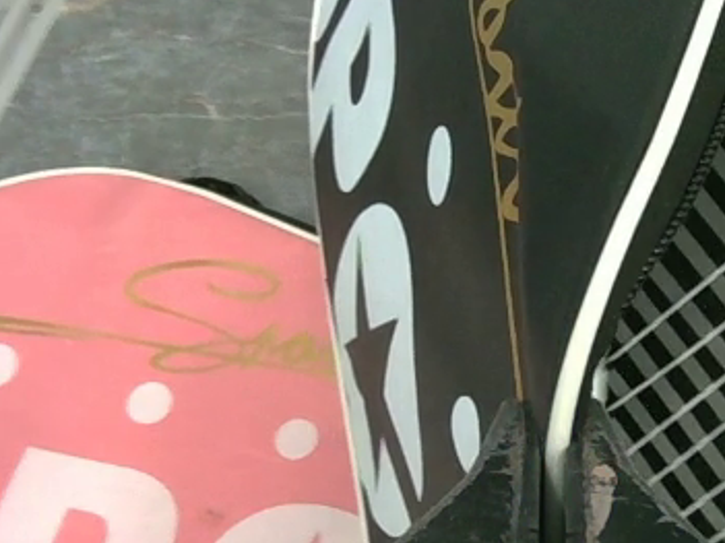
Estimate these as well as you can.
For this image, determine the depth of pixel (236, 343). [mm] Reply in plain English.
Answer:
The camera is separated from pixel (236, 343) by 410 mm.
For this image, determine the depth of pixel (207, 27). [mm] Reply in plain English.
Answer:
The camera is separated from pixel (207, 27) by 534 mm.
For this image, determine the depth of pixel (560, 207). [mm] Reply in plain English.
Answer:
The camera is separated from pixel (560, 207) by 137 mm.
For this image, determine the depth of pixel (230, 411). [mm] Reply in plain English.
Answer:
The camera is separated from pixel (230, 411) by 398 mm.
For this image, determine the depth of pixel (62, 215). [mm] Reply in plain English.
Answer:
The camera is separated from pixel (62, 215) by 454 mm.
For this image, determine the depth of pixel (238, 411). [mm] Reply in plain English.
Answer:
The camera is separated from pixel (238, 411) by 397 mm.
